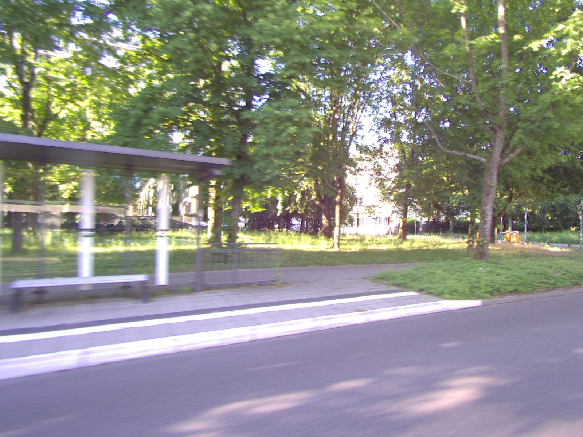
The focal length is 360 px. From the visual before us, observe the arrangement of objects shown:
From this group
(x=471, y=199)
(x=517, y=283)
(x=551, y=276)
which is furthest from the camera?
(x=471, y=199)

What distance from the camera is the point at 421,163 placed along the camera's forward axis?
1457cm

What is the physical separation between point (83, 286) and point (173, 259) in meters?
5.03

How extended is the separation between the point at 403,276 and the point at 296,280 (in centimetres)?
256

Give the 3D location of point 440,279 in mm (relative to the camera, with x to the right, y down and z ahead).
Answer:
(3359, 1308, 7848)

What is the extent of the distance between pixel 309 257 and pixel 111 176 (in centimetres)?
656

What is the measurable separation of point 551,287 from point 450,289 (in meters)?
3.29

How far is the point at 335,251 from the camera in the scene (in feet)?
54.6

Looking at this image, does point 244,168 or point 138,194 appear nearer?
point 244,168

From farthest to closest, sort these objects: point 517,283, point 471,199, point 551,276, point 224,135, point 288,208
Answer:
point 288,208 → point 471,199 → point 224,135 → point 551,276 → point 517,283

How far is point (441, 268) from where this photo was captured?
8.80 meters

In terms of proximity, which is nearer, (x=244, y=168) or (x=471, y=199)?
(x=244, y=168)

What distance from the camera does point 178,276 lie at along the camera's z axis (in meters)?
8.91

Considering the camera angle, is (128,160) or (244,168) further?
(244,168)

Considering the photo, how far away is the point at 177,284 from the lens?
8001 millimetres

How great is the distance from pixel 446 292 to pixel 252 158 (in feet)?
23.0

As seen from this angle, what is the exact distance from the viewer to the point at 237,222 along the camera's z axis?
1264 centimetres

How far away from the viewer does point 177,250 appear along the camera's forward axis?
14.7 metres

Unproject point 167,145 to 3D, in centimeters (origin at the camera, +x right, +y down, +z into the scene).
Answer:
(-322, -183, 962)

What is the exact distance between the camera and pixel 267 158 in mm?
9517

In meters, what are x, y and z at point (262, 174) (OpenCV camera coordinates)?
(-0.75, -1.12, 9.70)

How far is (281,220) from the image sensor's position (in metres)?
47.2

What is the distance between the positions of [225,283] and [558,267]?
8.99m
